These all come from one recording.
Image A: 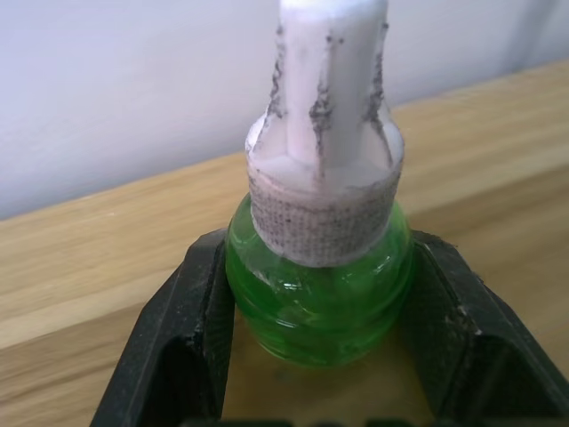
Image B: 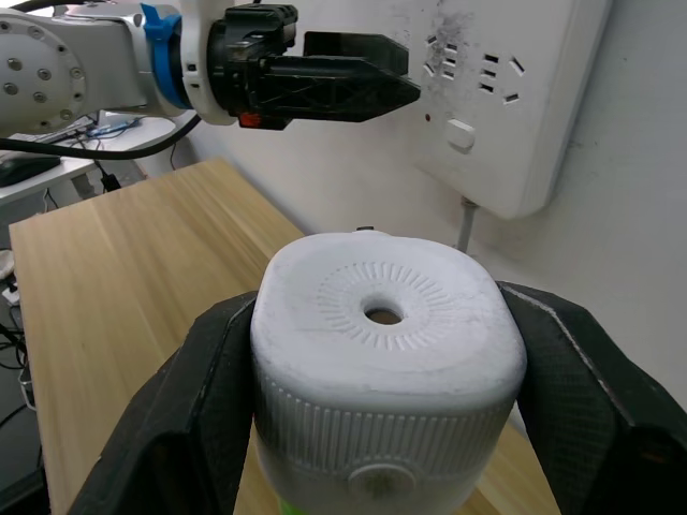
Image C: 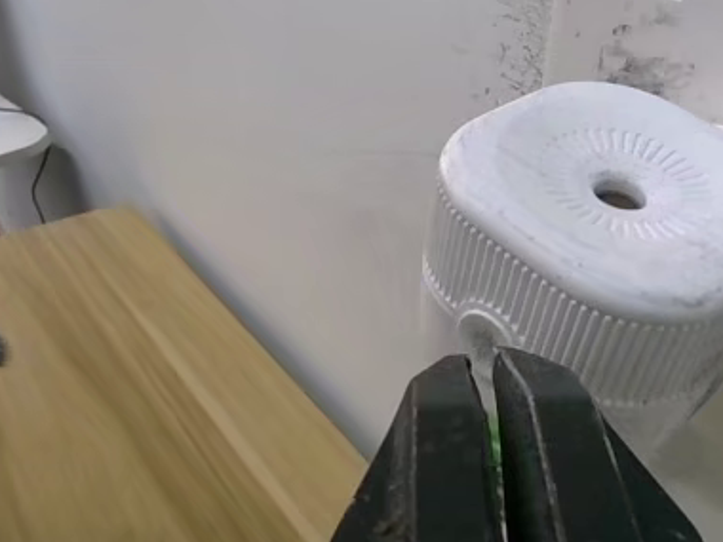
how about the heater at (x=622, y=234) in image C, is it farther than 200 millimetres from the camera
No

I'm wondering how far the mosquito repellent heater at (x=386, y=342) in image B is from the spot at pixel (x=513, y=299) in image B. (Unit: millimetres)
Approximately 33 millimetres

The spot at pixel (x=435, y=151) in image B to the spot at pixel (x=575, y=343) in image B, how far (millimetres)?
Approximately 188 millimetres

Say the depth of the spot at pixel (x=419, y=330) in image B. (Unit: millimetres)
Approximately 81 millimetres

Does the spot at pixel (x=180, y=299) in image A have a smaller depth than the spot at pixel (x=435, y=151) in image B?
Yes

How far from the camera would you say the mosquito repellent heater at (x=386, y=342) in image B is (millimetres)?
Approximately 78 millimetres

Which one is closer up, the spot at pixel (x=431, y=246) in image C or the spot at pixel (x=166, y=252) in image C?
The spot at pixel (x=431, y=246) in image C

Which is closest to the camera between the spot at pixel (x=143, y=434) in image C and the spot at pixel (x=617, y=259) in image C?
The spot at pixel (x=617, y=259) in image C

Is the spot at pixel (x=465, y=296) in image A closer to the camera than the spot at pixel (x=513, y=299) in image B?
Yes

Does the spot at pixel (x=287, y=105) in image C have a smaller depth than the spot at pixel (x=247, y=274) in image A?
No

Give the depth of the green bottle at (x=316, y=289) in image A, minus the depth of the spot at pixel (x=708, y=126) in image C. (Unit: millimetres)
-65 millimetres

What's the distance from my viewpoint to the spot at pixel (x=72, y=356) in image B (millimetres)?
Approximately 369 millimetres

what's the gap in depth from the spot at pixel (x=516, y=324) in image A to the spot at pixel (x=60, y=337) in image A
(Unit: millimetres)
Approximately 33 millimetres

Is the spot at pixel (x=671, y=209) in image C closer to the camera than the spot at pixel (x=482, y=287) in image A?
No

